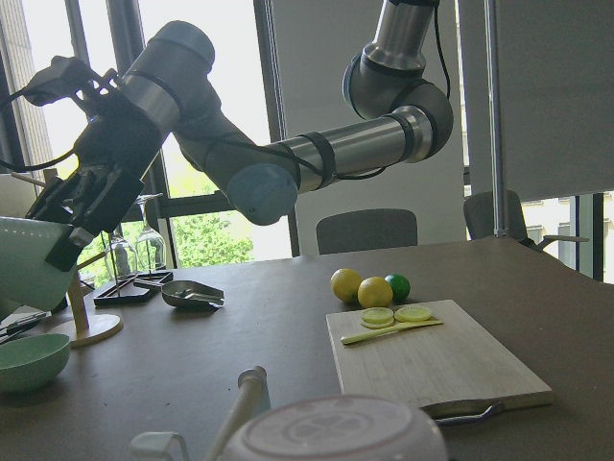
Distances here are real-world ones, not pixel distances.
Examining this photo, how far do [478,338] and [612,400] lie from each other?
19.7 centimetres

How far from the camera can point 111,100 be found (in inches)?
17.34

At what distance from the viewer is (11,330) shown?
3.281ft

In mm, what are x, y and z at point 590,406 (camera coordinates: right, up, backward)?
(317, -195, -497)

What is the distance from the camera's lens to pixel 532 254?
110.7 cm

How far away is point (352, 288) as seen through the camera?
90.0 cm

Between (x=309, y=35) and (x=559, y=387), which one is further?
(x=309, y=35)

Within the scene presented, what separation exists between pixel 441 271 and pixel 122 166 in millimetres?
814

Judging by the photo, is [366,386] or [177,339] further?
[177,339]

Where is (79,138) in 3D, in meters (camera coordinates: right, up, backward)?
(-0.228, 0.094, -0.446)

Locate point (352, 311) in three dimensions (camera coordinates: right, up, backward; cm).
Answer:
(8.3, -14.5, -82.7)

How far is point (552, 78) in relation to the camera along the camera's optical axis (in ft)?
7.70

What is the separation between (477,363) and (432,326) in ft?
0.45

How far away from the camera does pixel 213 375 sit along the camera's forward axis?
0.68 metres

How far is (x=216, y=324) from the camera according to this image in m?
0.89

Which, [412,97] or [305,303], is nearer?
[412,97]

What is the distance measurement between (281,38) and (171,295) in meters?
1.69

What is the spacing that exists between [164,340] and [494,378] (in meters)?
0.57

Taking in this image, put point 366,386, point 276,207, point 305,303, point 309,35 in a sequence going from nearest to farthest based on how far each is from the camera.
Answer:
point 276,207 < point 366,386 < point 305,303 < point 309,35

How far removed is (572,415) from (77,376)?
2.328 feet

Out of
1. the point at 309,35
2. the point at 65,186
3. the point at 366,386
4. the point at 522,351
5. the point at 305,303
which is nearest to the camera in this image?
the point at 65,186

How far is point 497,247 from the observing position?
3.992ft

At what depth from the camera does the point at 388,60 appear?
69.9 cm
